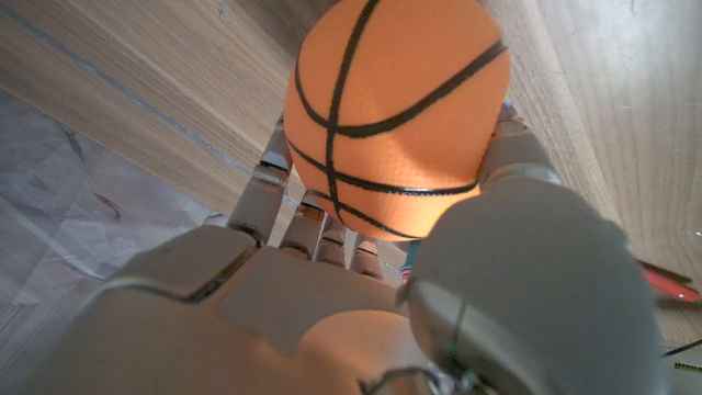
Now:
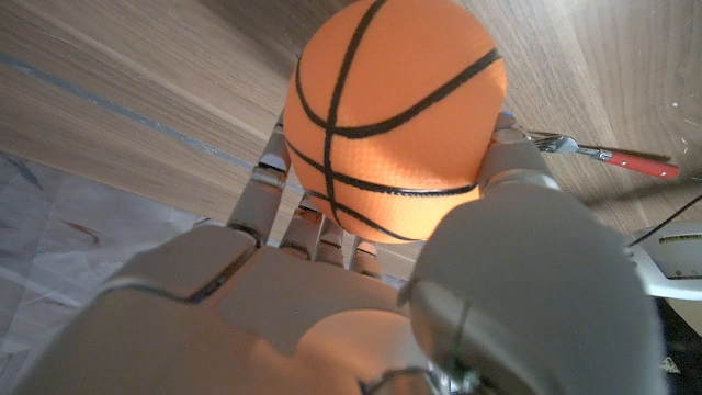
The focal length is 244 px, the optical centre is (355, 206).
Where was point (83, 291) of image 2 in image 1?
[97, 261]
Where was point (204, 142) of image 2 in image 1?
[227, 154]
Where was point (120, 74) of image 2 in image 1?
[164, 87]
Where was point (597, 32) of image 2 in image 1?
[615, 151]
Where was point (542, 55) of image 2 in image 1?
[557, 158]
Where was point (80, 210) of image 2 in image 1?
[111, 185]
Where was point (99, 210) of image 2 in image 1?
[126, 188]
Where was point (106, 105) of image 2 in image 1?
[149, 108]
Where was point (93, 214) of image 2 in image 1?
[121, 191]
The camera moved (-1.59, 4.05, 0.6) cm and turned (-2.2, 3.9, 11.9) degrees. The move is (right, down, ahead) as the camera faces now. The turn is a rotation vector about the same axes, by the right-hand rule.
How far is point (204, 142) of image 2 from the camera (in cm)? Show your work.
Match in image 1: (227, 154)
Lens distortion: small
Without the rotation = (227, 154) rotated by (2.2, -3.9, -11.9) degrees = (195, 173)
Parallax in y = 173 − 142 = 31 px
Pixels from centre = 173 − 206 = -33 px
Depth = (focal length × move down − pixels from centre × move ahead) / parallax = (244 × 4.05 − (-33) × 0.6) / 31 = (988.2 − (-19.8)) / 31 = 1008 / 31 = 32.5 cm
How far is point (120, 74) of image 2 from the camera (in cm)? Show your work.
Match in image 1: (164, 87)
Lens distortion: small, but non-square pixels can throw off triangulation
Depth ≈ 25.2 cm
